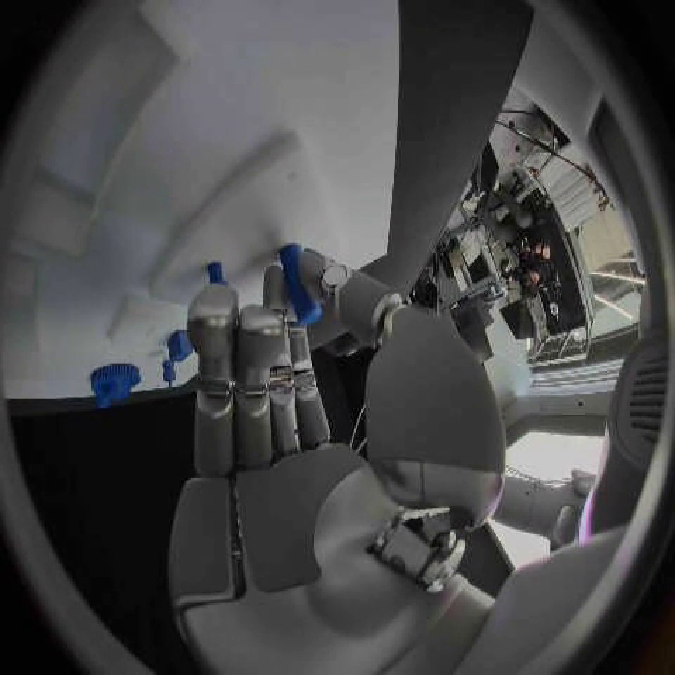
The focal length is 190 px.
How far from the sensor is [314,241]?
129mm

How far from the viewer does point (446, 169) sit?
0.112 m

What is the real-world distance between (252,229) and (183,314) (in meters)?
0.088

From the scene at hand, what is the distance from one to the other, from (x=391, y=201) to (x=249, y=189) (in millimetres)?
105

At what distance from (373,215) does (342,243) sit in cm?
3.2

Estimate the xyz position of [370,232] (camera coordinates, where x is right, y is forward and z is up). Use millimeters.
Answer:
(34, 154, 73)

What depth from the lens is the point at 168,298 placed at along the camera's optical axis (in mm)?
95

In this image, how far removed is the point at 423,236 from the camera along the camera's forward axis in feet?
0.690

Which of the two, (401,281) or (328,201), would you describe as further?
(401,281)

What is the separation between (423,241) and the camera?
22.1 centimetres

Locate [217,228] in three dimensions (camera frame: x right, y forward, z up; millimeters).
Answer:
(-56, 76, 42)

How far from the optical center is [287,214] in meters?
0.094

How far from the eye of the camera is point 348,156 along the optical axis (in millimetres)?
79

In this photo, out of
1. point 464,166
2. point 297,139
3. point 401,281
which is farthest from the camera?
point 401,281

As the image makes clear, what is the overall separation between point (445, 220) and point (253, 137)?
0.220m

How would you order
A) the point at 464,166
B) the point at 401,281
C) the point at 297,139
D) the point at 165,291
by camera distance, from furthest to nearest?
the point at 401,281, the point at 464,166, the point at 165,291, the point at 297,139

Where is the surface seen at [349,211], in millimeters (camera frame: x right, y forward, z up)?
(12, 119, 69)

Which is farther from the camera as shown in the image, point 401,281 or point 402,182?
point 401,281

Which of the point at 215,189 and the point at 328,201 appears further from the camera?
the point at 328,201

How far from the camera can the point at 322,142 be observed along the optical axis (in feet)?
0.223

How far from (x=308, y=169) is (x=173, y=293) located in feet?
0.332

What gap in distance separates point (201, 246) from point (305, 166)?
0.061 meters

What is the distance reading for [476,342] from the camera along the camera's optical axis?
3.399 ft
